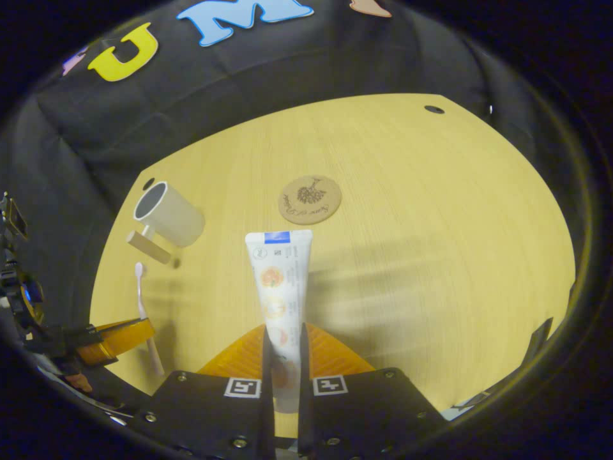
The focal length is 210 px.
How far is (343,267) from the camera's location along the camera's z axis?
0.231 metres

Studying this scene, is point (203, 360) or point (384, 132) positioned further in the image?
point (384, 132)

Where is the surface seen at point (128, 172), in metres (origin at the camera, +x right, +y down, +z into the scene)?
(-0.793, -0.310, 0.637)

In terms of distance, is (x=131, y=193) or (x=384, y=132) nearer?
(x=384, y=132)

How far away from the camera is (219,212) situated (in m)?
0.326

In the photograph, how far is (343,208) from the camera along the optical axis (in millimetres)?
276

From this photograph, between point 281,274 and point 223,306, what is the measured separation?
0.574ft

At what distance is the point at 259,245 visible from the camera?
104 millimetres

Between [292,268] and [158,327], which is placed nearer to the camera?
[292,268]

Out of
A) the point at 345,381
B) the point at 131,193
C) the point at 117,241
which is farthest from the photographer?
the point at 131,193

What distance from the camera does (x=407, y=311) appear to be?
0.605ft

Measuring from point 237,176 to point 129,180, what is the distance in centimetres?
74.9

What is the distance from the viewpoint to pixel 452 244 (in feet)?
0.687

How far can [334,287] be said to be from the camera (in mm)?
220

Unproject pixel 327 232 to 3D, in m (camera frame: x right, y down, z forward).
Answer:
(0.027, 0.003, 0.262)

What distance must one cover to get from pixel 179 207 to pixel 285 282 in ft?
0.793

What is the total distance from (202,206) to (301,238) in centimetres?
31.4

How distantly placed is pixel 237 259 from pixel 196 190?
0.753 feet

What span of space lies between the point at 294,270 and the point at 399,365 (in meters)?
0.175

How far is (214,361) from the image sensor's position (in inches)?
3.04

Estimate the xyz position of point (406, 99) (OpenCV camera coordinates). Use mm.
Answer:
(302, -421, 425)

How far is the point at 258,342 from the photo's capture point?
10.6cm

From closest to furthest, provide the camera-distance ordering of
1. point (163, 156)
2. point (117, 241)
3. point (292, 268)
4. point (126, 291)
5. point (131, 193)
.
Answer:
point (292, 268) → point (126, 291) → point (117, 241) → point (131, 193) → point (163, 156)
